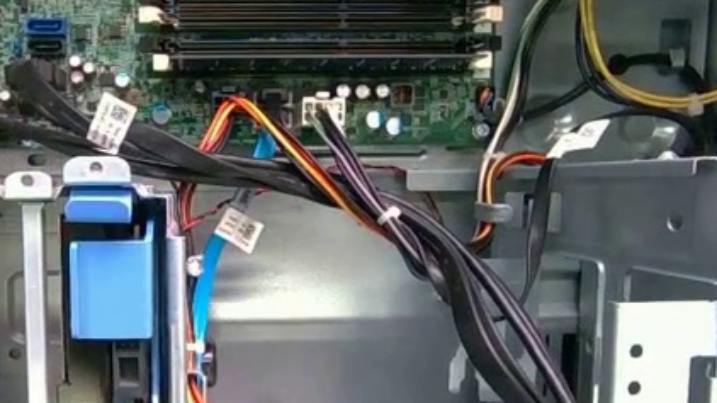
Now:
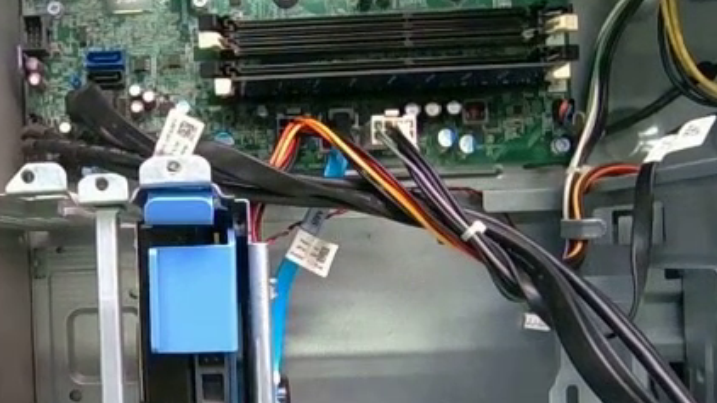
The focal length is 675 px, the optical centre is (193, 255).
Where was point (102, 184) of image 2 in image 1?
[28, 180]
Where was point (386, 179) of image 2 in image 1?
[310, 163]
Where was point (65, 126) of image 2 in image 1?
[5, 94]
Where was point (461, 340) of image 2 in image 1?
[378, 308]
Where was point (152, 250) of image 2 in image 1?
[73, 244]
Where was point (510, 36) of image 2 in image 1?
[440, 22]
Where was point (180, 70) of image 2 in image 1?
[121, 41]
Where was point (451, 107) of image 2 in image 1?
[380, 91]
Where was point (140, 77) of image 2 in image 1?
[81, 46]
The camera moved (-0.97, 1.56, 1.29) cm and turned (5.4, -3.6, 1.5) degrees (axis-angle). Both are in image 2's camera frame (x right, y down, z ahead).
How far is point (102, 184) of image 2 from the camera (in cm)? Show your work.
Match in image 1: (28, 180)
Lens distortion: small
Without the rotation = (28, 180) rotated by (-5.4, 3.6, -1.5) degrees = (72, 248)
Shift in y = 248 - 184 = 64 px
Pixels from centre = 248 - 255 = -7 px
Depth = (focal length · move down - pixels from centre · move ahead) / shift = (675 · 1.56 - (-7) · 1.29) / 64 = (1053 - (-9.03)) / 64 = 1062.03 / 64 = 16.6 cm
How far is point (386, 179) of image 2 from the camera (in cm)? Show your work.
Match in image 1: (310, 163)
Lens distortion: small
Without the rotation = (310, 163) rotated by (-5.4, 3.6, -1.5) degrees = (351, 223)
Shift in y = 223 - 179 = 44 px
Pixels from centre = 223 - 255 = -32 px
Depth = (focal length · move down - pixels from centre · move ahead) / shift = (675 · 1.56 - (-32) · 1.29) / 44 = (1053 - (-41.28)) / 44 = 1094.28 / 44 = 24.9 cm
